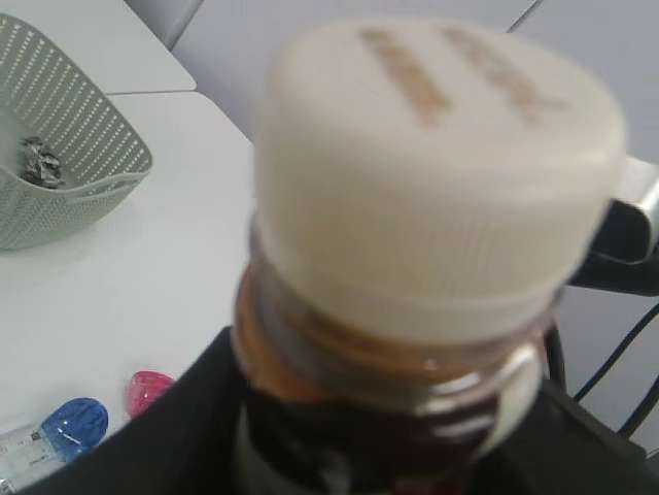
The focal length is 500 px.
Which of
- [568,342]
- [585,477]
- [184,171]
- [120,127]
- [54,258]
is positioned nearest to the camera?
[585,477]

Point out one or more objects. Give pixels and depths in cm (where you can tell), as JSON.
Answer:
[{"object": "pale grey wall", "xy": [256, 32], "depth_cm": 79.7}, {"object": "cream ribbed cap", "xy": [439, 154]}]

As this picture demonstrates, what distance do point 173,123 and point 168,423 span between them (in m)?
0.69

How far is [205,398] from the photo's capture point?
85mm

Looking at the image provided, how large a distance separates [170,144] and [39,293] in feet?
1.00

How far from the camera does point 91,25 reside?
72.8 centimetres

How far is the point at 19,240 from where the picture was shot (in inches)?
16.16

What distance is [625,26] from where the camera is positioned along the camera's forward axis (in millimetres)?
621

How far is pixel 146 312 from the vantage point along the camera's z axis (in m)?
0.47

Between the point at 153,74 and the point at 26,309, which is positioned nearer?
the point at 26,309

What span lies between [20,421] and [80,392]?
0.05 m

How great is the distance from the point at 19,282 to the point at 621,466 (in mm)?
446

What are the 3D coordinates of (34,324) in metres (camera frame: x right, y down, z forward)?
(-0.228, 0.072, 0.394)

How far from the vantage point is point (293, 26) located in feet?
2.53

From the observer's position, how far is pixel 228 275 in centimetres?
58.1

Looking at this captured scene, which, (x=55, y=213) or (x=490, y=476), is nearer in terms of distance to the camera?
(x=490, y=476)

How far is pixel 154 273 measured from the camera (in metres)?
0.51

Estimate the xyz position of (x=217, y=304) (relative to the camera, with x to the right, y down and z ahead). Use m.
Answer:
(-0.120, 0.079, 0.541)
